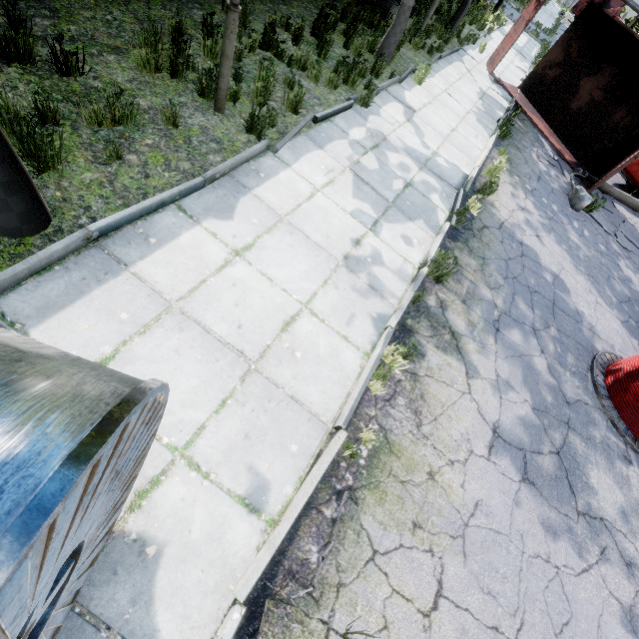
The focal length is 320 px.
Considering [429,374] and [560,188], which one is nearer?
[429,374]

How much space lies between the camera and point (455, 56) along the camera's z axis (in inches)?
496

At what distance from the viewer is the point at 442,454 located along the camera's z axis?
3.60 metres

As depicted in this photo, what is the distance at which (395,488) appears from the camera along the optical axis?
3199 millimetres

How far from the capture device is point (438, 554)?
3.05 m

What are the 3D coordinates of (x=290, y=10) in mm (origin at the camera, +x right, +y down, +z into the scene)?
(-748, -7851, 8117)

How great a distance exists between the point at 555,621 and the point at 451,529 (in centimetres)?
136

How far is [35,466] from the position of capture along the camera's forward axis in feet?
2.73

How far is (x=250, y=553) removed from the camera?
249cm

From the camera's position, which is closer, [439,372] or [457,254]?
[439,372]

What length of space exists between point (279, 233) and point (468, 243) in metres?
3.85

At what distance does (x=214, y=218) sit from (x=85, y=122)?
1.80 metres

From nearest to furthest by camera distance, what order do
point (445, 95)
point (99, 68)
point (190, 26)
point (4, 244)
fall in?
point (4, 244), point (99, 68), point (190, 26), point (445, 95)

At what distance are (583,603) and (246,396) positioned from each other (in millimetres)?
4213

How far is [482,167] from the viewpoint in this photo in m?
8.18

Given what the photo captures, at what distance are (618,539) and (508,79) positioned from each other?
17.8 meters

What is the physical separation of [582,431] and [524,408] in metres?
1.14

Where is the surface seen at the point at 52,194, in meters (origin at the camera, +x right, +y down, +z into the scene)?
(-2.72, -1.28, 3.26)

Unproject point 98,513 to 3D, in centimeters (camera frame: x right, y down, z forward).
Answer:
(-102, 90, 148)

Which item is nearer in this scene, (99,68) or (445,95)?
(99,68)

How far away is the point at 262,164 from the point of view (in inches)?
189

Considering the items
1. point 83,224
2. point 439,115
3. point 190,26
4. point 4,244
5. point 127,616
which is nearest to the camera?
point 127,616

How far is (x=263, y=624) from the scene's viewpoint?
2270mm
